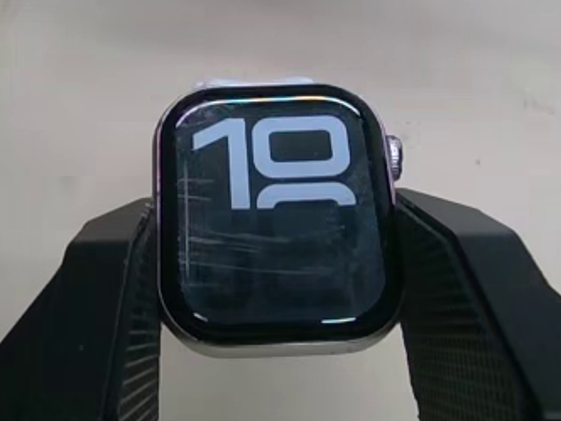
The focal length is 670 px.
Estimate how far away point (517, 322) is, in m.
0.06
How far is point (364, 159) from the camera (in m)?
0.10
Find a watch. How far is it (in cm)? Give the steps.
Pixel: (277, 254)
Edge pixels: (157, 222), (393, 213)
Apparent span = √((393 - 157)² + (222 - 213)²) = 236 px
Actual span ≈ 3.4 cm
Distance from the camera = focal length · actual span / apparent span = 670 · 3.4 / 236 = 9.7 cm
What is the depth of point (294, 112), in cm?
10.3
